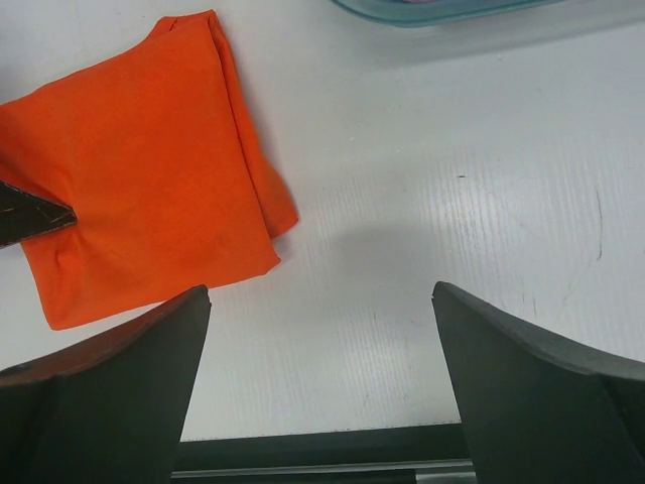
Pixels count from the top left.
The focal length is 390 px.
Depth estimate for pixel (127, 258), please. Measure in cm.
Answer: Pixel (127, 258) sits about 31.7 cm away.
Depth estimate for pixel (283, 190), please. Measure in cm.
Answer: Pixel (283, 190) sits about 30.2 cm away.
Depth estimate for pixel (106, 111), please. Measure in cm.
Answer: Pixel (106, 111) sits about 31.0 cm away.
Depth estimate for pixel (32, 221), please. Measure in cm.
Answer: Pixel (32, 221) sits about 30.6 cm away.
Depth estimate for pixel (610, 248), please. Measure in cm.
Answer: Pixel (610, 248) sits about 26.4 cm away.
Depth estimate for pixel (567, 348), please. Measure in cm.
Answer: Pixel (567, 348) sits about 8.4 cm away.
